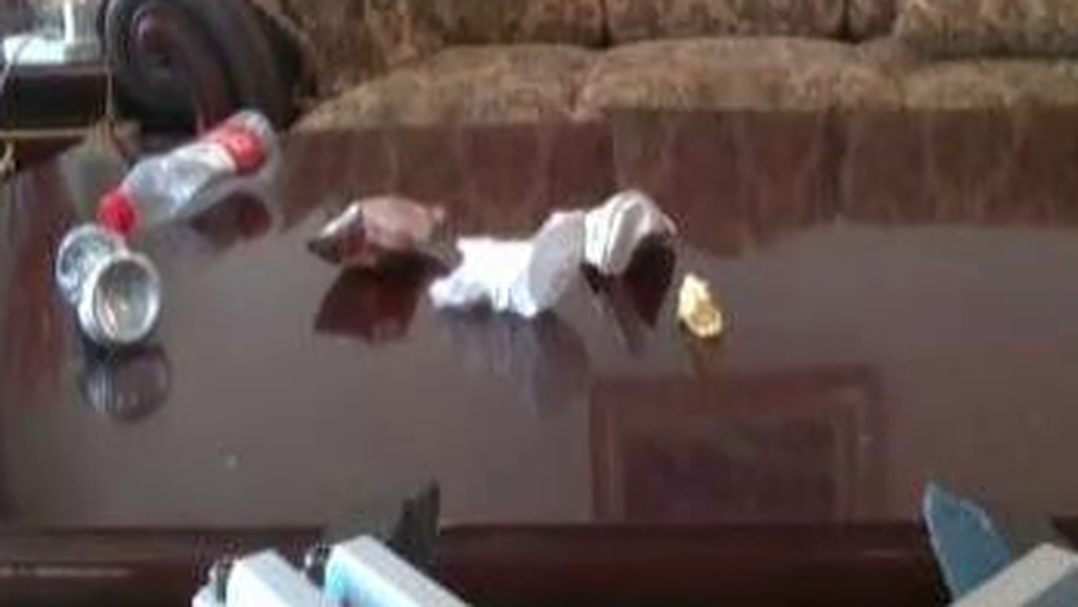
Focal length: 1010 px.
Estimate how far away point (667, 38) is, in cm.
222.9
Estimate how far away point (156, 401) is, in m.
0.681
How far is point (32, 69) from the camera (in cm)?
187.4
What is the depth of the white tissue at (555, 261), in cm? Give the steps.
Actual size: about 20.5 cm
Endpoints: (431, 298), (674, 226)
Apparent size = sqrt((674 - 431)^2 + (298 - 226)^2) = 253 px
Depth = focal length * actual size / apparent size = 1010 * 20.5 / 253 = 81.8 cm
